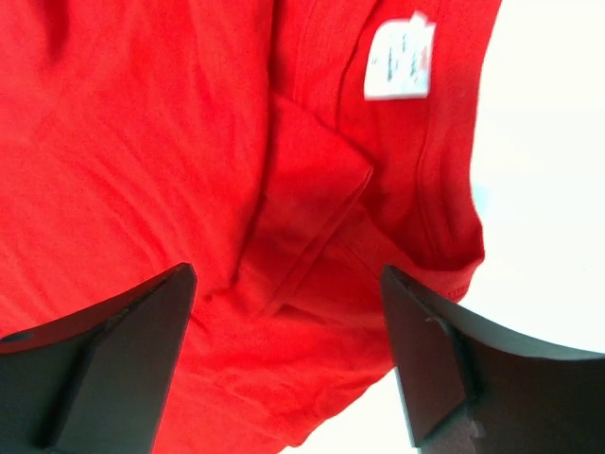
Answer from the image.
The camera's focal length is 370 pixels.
The approach-axis offset between the TCP and the cloth at (206,134) is 70 millimeters.
The horizontal offset in the image from the tool tip to the cloth at (206,134) is 41 millimeters left.
